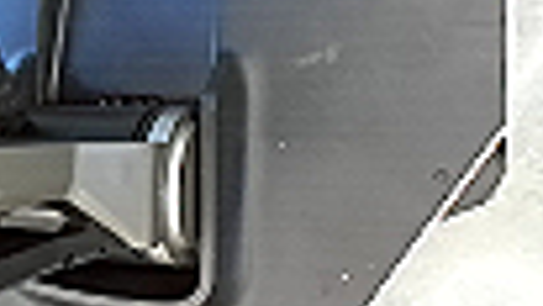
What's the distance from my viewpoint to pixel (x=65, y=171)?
262 mm.
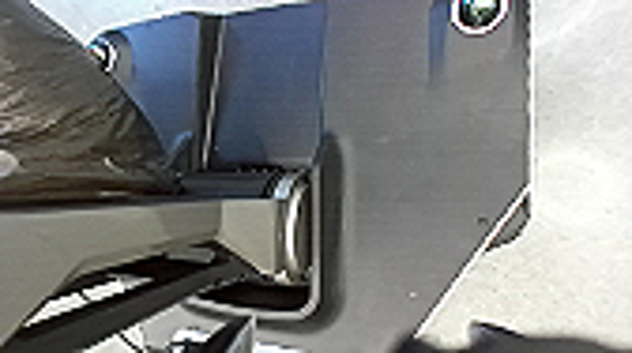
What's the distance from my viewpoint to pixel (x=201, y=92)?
515 mm.
